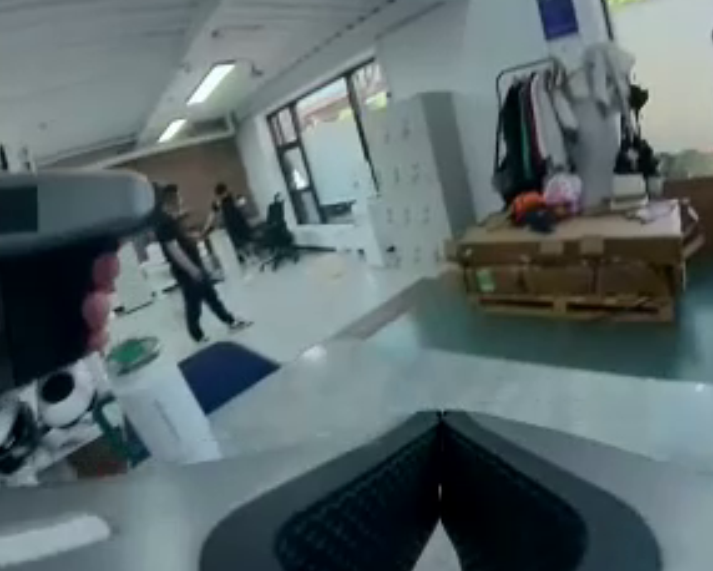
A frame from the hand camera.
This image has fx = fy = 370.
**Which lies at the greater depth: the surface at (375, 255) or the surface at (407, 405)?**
The surface at (375, 255).

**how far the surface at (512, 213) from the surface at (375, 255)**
7.8 feet

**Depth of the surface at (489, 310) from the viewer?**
The depth is 7.2 feet.

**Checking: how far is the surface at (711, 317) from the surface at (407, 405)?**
Somewhere around 5.7 feet.

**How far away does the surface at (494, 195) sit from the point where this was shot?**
Around 10.6 feet.

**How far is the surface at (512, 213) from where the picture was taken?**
Depth: 7.1 feet.

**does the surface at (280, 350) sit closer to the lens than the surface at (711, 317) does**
Nope.

